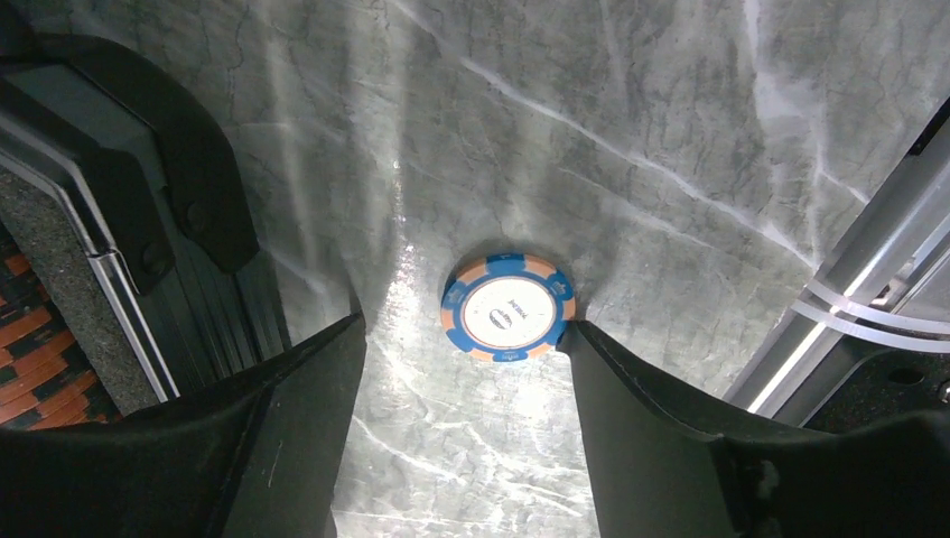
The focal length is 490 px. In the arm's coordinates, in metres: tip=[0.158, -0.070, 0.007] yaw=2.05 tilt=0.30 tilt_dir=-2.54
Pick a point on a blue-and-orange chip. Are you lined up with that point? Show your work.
Blue-and-orange chip: pixel (508, 308)
Spot straight below the gripper: (465, 327)
Error right in the image ≈ 0.013 m
Error up in the image ≈ 0.009 m
Image right, in the arm's axes = (cos(yaw), sin(yaw)) = (cos(2.05), sin(2.05)) = (-0.461, 0.887)
Image up, in the arm's axes = (-sin(yaw), cos(yaw)) = (-0.887, -0.461)
Move = error right · image right + error up · image up = 0.013 · (-0.461, 0.887) + 0.009 · (-0.887, -0.461) = (-0.014, 0.007) m
Goal = tip + move = (0.158, -0.070) + (-0.014, 0.007) = (0.144, -0.063) m
Distance to move = √((-0.014)² + 0.007²) = 0.016 m
Lined up (within 0.02 m)? 0.016 < 0.02, so yes
